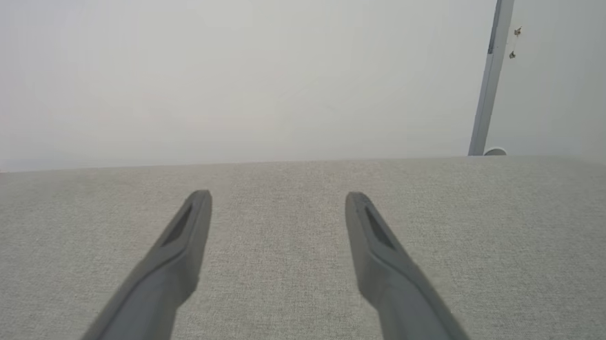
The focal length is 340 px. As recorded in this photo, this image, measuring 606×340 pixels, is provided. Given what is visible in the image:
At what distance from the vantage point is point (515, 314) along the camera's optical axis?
252mm

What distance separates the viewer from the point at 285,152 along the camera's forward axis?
0.634 metres

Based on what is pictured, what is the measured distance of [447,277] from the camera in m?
0.280

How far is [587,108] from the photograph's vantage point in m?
0.652

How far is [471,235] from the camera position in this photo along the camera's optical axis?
1.048 feet

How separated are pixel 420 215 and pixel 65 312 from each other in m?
0.319

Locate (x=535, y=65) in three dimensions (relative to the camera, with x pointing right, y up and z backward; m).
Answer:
(0.408, 0.184, -0.615)

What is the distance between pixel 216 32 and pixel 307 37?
0.482 ft

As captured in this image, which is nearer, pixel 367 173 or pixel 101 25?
pixel 367 173

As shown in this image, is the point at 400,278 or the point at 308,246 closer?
the point at 400,278

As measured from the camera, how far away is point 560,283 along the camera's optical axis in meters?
0.274

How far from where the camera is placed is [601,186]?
391 millimetres

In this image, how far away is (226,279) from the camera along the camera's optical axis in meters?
0.282

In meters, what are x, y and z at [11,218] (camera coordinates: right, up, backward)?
(-0.342, -0.059, -0.375)

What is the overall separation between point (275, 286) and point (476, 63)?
483 mm

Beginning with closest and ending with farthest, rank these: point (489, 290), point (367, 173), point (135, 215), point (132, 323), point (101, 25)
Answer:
point (132, 323) → point (489, 290) → point (135, 215) → point (367, 173) → point (101, 25)

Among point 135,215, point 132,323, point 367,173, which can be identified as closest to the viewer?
point 132,323

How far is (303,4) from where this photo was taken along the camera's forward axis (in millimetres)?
506

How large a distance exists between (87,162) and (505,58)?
804mm

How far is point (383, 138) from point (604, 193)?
306 millimetres

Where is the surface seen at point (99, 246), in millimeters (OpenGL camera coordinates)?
(-197, -75, -323)

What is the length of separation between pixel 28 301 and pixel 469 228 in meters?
0.386
